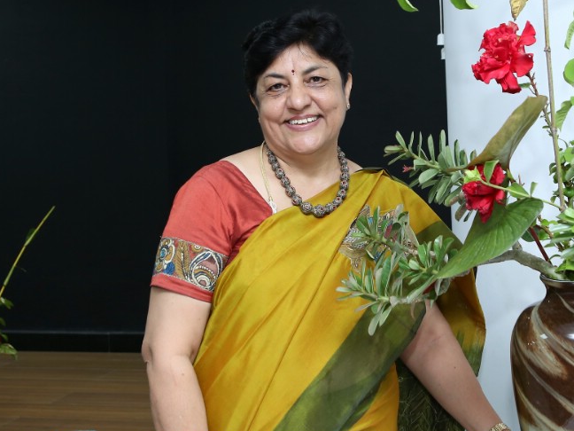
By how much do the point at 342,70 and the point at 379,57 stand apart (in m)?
2.89

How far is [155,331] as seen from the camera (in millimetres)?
1543

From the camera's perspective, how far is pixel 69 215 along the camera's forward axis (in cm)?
609

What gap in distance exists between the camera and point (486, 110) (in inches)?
61.2

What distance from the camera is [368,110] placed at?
15.0 feet

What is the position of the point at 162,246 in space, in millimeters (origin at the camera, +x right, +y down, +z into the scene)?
(-208, 52, 1549)

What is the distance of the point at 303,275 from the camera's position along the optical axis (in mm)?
1557

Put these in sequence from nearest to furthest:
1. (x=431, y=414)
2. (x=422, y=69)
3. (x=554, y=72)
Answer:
(x=554, y=72) < (x=431, y=414) < (x=422, y=69)

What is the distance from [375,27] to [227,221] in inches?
124

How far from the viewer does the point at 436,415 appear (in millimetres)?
1697

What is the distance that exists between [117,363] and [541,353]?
15.9ft

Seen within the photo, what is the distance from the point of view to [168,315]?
5.03ft

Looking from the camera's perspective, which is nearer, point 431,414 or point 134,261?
point 431,414

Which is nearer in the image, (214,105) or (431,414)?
(431,414)

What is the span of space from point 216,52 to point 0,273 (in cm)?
214

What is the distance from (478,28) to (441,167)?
54 cm

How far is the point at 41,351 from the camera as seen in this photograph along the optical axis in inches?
241

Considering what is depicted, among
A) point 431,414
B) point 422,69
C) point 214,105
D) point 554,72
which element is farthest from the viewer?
point 214,105

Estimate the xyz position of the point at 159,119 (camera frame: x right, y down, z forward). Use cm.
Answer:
(-81, -62, 588)

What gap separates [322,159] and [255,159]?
125 mm

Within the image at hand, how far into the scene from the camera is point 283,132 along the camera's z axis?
162cm

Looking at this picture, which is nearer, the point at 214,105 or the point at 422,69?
the point at 422,69

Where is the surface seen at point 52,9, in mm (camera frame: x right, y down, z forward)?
(-1539, -1361, 6068)
